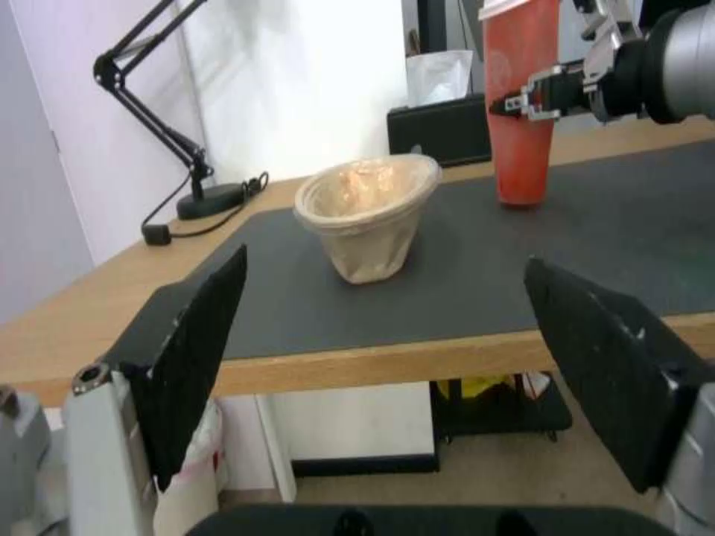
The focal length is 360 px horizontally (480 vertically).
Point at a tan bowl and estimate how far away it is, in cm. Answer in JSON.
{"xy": [375, 240], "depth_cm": 32.1}
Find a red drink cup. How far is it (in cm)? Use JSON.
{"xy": [520, 27], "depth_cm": 38.0}
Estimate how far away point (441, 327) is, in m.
0.287
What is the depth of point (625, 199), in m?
0.417
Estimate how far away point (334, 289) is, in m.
0.371
